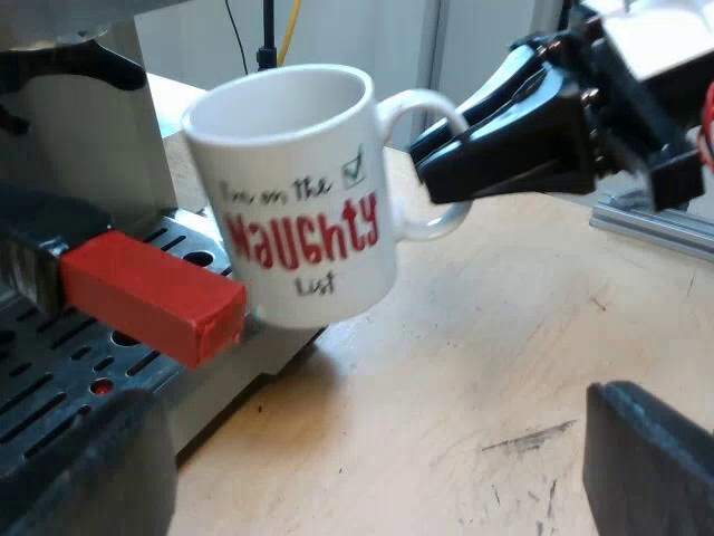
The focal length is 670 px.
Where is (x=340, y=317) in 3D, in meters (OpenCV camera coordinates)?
(-0.012, 0.015, 0.309)

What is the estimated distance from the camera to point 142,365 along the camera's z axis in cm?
34.5

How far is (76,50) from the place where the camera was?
31.1 centimetres

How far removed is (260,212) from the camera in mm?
272

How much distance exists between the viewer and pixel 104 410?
0.349 ft

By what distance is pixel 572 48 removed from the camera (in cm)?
30.1

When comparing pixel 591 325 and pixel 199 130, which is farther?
pixel 591 325

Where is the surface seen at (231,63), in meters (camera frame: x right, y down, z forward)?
(-0.311, -0.514, 1.575)

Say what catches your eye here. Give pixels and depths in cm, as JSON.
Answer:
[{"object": "white mug", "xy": [302, 201], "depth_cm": 26.8}, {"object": "aluminium rail", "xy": [658, 223], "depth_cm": 58.1}, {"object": "wooden table", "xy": [502, 335], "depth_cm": 47.4}]

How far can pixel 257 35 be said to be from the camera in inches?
59.93

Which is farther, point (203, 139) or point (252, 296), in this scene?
point (252, 296)

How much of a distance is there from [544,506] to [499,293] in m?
0.192

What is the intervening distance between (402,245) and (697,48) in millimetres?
318

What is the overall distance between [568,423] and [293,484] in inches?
6.65

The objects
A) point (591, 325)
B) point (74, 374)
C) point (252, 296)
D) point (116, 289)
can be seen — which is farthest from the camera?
point (591, 325)

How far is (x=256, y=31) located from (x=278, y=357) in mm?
1285

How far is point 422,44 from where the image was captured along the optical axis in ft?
4.637

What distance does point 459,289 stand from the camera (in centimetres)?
51.7
